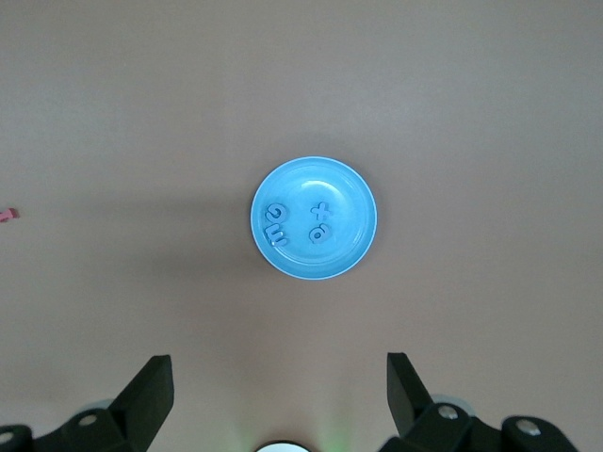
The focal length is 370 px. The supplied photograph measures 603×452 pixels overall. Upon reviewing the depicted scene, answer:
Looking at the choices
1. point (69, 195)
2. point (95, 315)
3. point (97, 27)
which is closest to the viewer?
point (97, 27)

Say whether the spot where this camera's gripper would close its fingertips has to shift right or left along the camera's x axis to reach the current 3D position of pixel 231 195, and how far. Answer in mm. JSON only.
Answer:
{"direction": "left", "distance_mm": 106}

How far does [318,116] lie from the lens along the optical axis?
0.562 meters

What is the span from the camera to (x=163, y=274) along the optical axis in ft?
2.048

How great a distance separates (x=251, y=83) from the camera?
55.3cm

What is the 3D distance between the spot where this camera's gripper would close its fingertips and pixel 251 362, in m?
0.532

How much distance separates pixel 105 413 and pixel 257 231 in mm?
479

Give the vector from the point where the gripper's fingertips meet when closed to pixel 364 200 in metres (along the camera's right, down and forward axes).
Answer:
(0.106, -0.103, 0.411)

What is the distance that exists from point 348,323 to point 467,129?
37.2 cm

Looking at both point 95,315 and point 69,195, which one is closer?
point 69,195

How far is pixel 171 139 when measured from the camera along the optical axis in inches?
22.61

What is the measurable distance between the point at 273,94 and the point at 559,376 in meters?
0.696

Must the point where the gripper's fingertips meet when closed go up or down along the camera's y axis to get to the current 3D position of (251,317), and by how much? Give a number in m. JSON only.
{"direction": "down", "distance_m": 0.098}

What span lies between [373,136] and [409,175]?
85 mm

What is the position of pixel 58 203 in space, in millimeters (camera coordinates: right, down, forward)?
(-407, -39, 601)

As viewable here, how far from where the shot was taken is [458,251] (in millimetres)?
603

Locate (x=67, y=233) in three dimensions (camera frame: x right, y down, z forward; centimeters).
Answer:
(-40.0, 0.9, 61.2)

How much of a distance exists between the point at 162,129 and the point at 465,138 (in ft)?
1.556

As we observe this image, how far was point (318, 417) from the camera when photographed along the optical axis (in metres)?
0.678

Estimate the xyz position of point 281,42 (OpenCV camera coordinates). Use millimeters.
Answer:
(-33, -275, 540)

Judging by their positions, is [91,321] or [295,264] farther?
[91,321]

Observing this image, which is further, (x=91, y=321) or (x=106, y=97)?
(x=91, y=321)

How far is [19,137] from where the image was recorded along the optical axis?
57.9cm

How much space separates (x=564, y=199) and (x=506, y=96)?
7.56 inches

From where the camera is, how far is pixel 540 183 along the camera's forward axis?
575 mm

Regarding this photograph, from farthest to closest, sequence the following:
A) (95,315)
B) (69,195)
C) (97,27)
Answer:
1. (95,315)
2. (69,195)
3. (97,27)

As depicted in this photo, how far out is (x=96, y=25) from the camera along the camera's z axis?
54.1 centimetres
